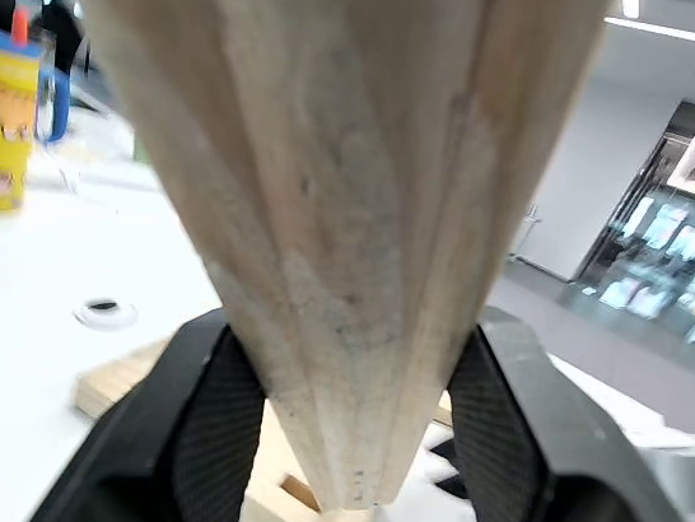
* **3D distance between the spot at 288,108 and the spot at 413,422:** 76 mm.
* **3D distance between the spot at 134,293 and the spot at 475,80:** 494 mm.
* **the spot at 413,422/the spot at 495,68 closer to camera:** The spot at 495,68.
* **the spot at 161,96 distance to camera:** 43 mm.
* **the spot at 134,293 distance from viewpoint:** 455 mm.
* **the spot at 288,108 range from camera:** 42 mm.
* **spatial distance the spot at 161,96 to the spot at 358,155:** 22 mm.
